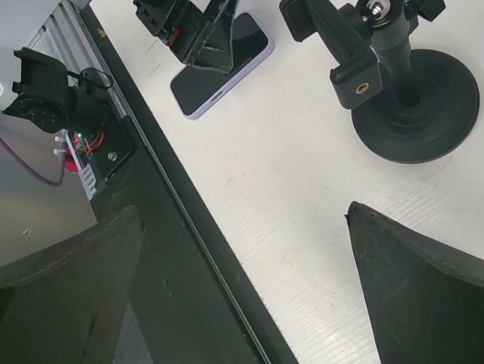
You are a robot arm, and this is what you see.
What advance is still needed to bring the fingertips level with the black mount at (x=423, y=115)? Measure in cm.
Roughly 16.4 cm
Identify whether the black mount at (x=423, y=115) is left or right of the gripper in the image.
Right
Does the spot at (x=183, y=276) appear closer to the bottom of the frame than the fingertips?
Yes
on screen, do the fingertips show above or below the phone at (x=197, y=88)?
Below
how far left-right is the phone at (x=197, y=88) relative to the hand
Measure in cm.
Left 6.8 cm
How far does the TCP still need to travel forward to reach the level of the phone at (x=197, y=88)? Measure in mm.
Roughly 309 mm
